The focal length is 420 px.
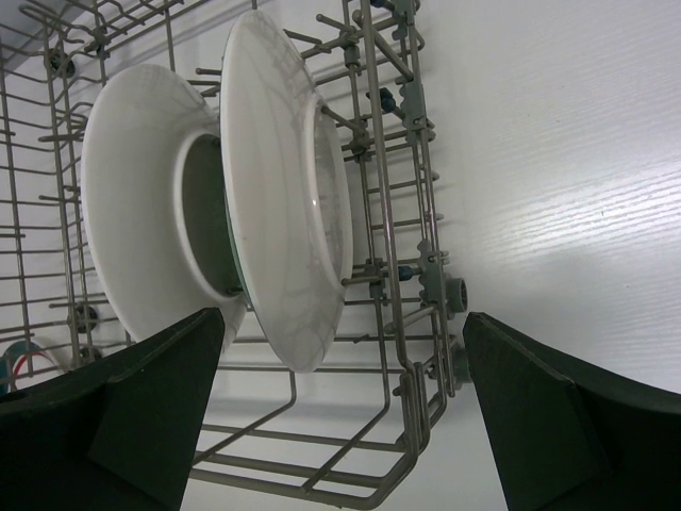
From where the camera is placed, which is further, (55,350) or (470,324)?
(55,350)

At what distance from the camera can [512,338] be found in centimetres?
11.3

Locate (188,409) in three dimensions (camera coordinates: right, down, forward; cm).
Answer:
(-4.5, 4.2, 11.8)

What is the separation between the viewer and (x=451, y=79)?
1.088 feet

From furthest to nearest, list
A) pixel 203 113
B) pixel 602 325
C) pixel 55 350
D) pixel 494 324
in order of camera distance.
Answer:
pixel 55 350
pixel 602 325
pixel 203 113
pixel 494 324

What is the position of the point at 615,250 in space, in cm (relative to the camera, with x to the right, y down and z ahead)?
(18.3, -0.7, 28.4)

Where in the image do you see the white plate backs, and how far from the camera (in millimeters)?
(282,192), 174 millimeters

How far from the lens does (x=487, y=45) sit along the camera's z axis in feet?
1.044

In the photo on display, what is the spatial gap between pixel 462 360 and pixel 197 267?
19.8 cm

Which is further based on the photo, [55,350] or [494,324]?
[55,350]

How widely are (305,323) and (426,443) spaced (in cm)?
8.5

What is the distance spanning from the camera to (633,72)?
27.7 centimetres

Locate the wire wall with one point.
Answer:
[394, 213]

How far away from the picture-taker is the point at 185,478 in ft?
0.382

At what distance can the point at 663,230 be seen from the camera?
0.271 m

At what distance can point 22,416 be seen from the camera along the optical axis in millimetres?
59

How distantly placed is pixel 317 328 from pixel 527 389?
0.131 meters

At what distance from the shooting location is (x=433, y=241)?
26.5 cm

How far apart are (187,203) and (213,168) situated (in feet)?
0.108
